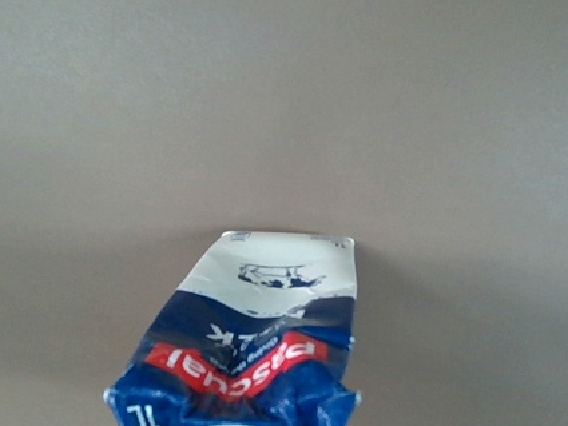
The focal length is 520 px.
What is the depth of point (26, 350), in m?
0.333
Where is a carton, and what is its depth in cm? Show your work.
Location: (250, 389)
Endpoints: (115, 417), (349, 417)
Size in pixels = 349 - 115 = 234 px
True size ~ 6.0 cm
Depth = focal length * true size / size in pixels = 520 * 6.0 / 234 = 13.3 cm
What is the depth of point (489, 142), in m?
0.294
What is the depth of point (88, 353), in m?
0.333
